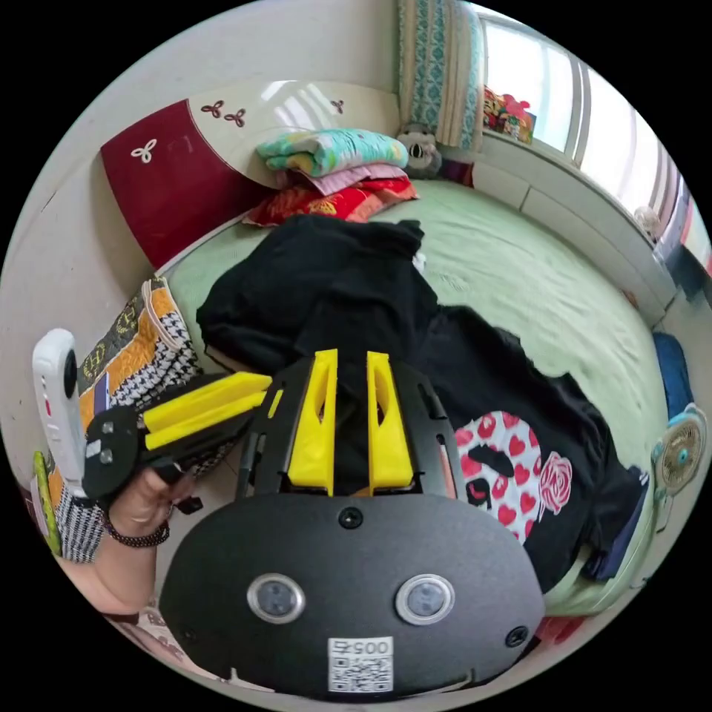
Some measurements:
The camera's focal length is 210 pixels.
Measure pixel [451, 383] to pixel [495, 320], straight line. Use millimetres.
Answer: 199 millimetres.
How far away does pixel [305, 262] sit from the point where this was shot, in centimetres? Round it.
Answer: 29 centimetres.
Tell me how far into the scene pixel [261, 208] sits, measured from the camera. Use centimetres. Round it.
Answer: 58 centimetres.
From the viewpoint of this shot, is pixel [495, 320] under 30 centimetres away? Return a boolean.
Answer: False
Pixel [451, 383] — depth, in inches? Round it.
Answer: 12 inches.
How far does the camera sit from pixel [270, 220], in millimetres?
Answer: 577 millimetres.
